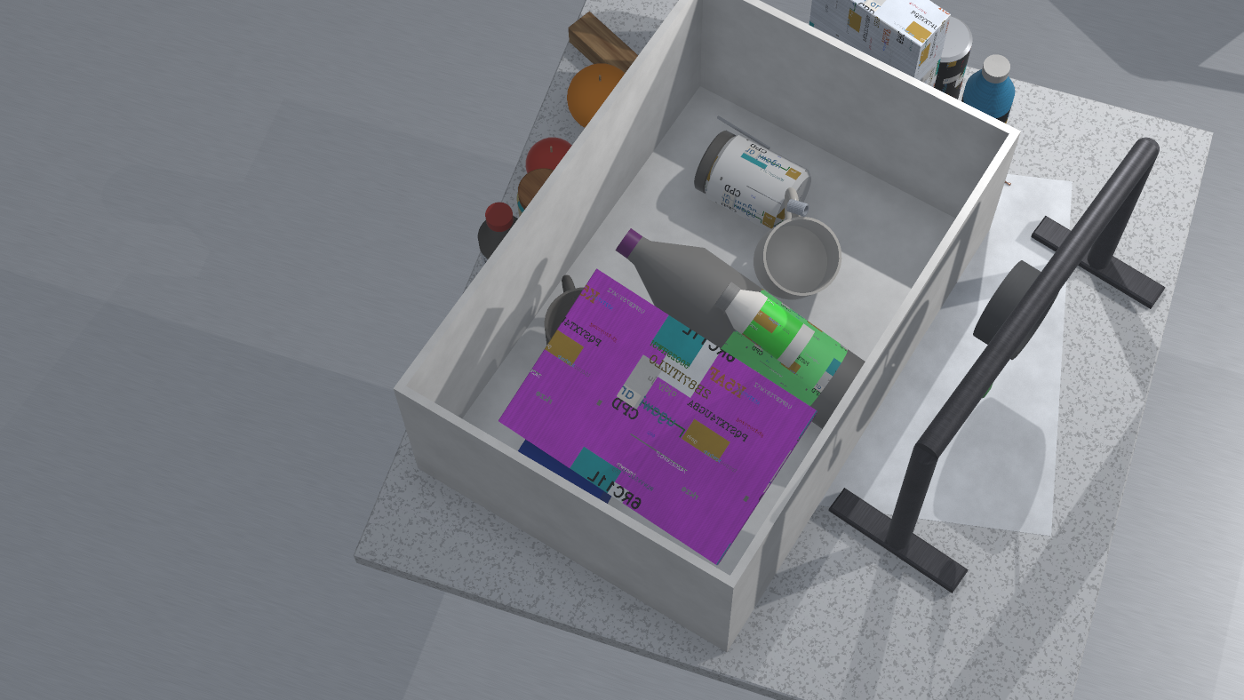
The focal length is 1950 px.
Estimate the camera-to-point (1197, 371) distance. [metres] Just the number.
2.89
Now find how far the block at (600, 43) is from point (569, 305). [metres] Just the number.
0.38
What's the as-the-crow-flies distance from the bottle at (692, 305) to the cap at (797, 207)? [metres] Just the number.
0.17
